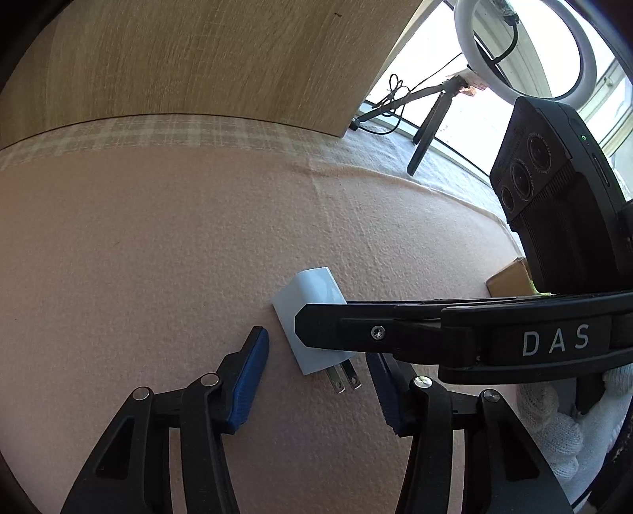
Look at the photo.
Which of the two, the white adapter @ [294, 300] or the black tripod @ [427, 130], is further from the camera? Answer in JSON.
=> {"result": "black tripod"}
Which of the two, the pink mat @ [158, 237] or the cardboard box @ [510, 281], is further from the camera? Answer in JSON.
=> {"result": "cardboard box"}
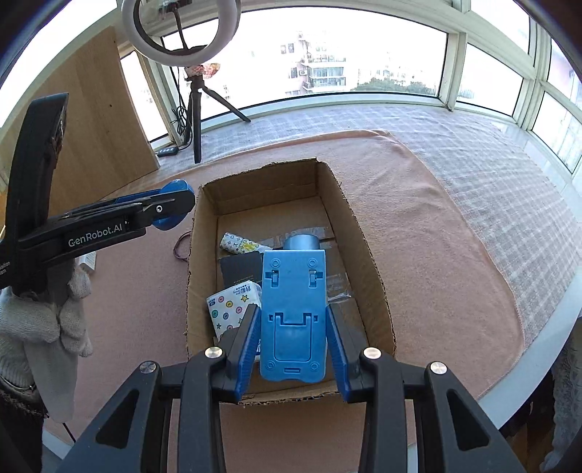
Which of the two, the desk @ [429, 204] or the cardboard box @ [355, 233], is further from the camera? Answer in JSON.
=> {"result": "desk"}
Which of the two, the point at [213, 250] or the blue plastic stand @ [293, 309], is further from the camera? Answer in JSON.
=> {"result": "point at [213, 250]"}
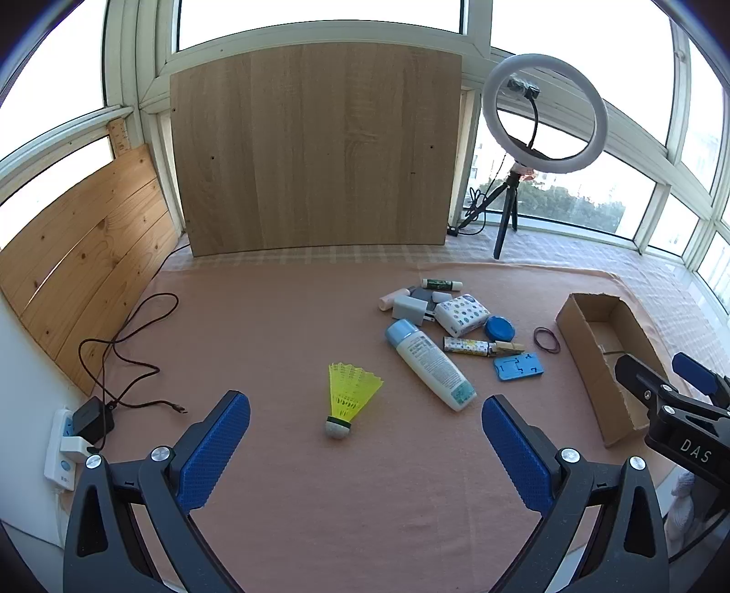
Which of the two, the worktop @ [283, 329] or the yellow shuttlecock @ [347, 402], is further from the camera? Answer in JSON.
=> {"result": "worktop"}
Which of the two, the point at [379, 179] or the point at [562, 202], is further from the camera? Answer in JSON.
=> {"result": "point at [562, 202]"}
